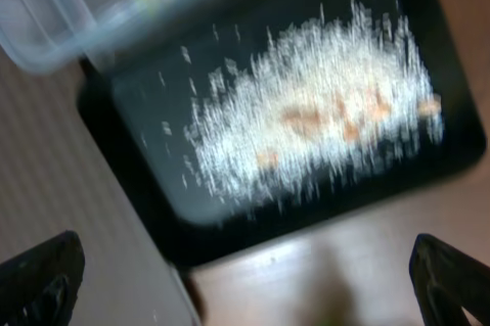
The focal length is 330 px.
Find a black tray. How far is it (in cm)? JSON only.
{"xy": [201, 229], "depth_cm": 32.0}
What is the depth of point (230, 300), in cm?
34.1
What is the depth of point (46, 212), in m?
0.335
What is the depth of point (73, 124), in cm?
30.8
